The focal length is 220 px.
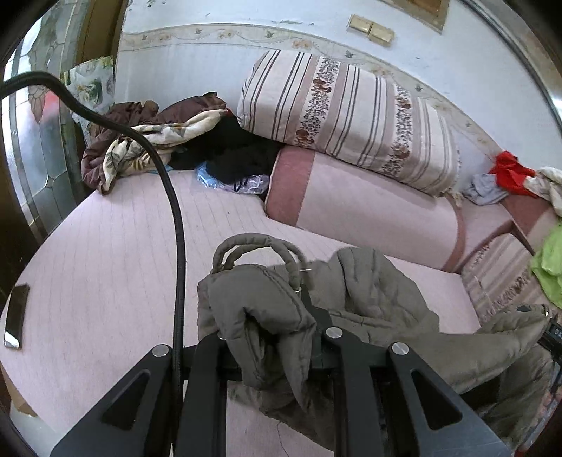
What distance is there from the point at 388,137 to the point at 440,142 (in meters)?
0.23

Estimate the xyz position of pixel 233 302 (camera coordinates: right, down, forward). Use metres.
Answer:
(-0.018, 0.025, 0.078)

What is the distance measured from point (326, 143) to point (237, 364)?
0.62 meters

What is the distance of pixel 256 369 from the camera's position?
0.07 metres

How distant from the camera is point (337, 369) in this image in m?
0.07

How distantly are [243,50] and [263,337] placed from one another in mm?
896

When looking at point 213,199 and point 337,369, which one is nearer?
point 337,369

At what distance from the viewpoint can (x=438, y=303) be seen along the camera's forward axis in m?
0.54

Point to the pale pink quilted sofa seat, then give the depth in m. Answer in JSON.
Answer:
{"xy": [105, 266], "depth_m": 0.349}

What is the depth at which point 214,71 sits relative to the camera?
2.083 ft

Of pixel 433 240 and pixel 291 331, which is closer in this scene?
pixel 291 331

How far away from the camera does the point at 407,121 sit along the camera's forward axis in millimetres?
534

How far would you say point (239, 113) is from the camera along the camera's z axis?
0.57 m

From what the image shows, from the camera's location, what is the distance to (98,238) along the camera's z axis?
1.284 ft

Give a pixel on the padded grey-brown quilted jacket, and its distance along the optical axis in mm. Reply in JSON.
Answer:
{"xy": [369, 291], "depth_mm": 349}

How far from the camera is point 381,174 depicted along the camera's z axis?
0.63 meters

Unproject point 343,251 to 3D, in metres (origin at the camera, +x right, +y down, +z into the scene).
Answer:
(0.124, 0.030, 0.409)

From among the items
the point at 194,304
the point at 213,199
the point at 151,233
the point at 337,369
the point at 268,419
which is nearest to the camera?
the point at 337,369

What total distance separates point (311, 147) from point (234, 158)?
0.802 ft
